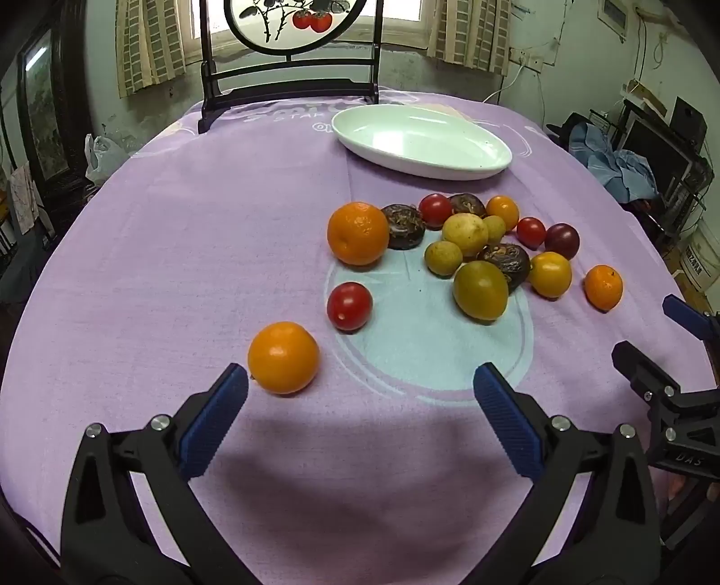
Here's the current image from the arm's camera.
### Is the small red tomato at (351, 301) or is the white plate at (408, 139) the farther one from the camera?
The white plate, by depth.

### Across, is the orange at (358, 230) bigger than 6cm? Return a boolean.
false

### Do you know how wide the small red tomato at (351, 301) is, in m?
Something like 0.026m.

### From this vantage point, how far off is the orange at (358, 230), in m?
About 0.182m.

